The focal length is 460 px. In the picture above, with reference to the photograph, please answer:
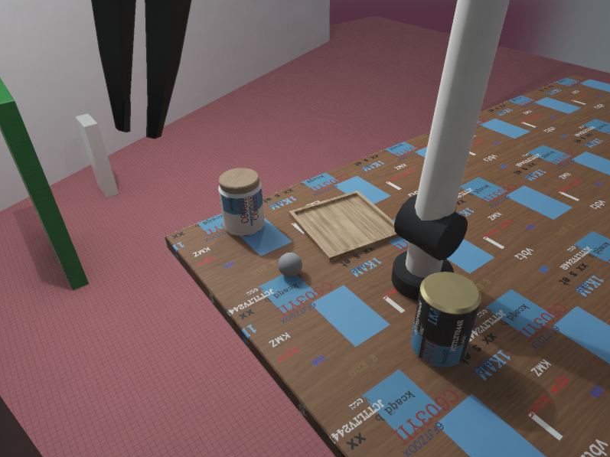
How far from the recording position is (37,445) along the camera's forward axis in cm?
152.5

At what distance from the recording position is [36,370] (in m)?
1.762

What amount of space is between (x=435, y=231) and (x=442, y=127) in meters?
0.143

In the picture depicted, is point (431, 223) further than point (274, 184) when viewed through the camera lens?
No

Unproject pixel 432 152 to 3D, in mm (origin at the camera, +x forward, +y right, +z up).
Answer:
(604, 166, 99)

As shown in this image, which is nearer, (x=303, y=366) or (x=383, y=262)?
(x=303, y=366)

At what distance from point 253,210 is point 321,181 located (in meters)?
0.238

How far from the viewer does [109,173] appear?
8.775 ft

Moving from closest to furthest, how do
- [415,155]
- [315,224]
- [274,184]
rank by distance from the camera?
[315,224]
[415,155]
[274,184]

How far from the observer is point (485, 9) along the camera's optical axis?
49.7 centimetres

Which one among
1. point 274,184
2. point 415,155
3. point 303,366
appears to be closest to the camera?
point 303,366

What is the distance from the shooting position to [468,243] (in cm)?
82.7

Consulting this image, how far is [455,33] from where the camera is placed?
0.527 m

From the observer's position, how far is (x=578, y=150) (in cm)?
110.1

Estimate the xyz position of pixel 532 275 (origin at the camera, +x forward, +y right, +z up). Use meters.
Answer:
(0.755, 0.371, -0.077)

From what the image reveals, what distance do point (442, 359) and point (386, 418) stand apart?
0.108m

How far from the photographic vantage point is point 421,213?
25.63 inches

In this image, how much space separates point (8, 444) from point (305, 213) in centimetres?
62.3

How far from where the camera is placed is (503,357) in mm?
627

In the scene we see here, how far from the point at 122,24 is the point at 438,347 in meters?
0.497

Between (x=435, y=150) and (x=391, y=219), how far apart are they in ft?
0.998

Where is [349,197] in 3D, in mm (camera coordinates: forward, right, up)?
(947, 91, 64)
